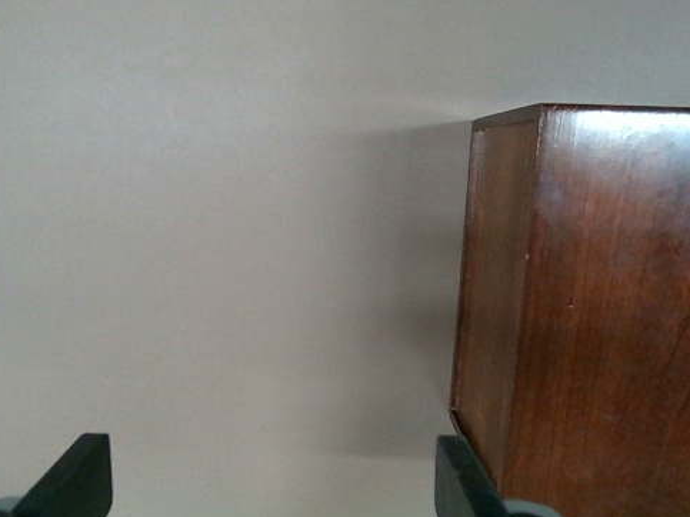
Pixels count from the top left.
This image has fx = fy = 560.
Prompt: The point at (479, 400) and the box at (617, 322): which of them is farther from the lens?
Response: point at (479, 400)

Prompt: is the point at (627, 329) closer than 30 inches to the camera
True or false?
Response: True.

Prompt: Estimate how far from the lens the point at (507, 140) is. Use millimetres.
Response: 489

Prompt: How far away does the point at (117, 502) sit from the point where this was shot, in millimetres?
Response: 697

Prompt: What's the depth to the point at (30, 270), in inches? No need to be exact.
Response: 25

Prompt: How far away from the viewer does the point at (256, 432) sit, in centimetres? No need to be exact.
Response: 68

